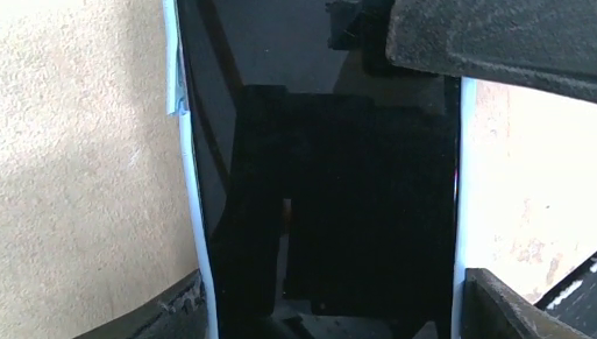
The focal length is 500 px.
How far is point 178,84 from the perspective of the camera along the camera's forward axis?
12.7cm

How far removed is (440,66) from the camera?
93 mm

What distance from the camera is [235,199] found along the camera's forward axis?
0.13m

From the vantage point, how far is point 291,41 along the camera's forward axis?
0.397ft

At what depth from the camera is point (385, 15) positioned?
0.12 meters

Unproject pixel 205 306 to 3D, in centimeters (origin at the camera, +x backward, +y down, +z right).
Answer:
(-13.5, 3.6, -2.4)

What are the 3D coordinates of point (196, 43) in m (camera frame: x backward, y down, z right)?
(-0.124, -0.029, -0.023)

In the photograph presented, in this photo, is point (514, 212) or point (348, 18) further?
point (514, 212)

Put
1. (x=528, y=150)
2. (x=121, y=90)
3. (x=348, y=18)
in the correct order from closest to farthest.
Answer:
(x=348, y=18) < (x=121, y=90) < (x=528, y=150)

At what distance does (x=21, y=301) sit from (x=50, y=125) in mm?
45

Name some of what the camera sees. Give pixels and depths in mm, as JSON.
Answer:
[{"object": "phone", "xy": [336, 179], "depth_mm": 128}]

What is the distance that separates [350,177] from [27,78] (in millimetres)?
81

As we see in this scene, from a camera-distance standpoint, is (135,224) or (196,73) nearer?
(196,73)

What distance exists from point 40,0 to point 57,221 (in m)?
0.05

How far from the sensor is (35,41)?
0.13 meters

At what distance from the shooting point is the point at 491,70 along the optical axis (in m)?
0.09

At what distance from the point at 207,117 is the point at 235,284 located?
45 mm

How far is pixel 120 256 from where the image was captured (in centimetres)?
14.5
